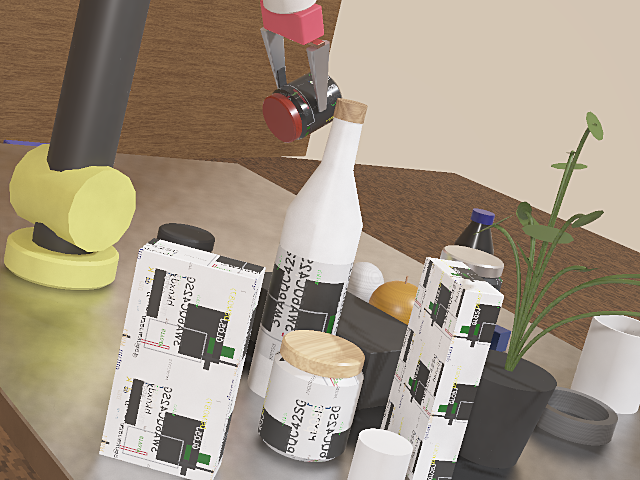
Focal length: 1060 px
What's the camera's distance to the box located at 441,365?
Around 924 millimetres.

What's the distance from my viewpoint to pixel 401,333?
It's roughly 1141 millimetres from the lens.

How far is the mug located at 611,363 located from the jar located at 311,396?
I get 468 millimetres.

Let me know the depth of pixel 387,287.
Roughly 1294 millimetres.

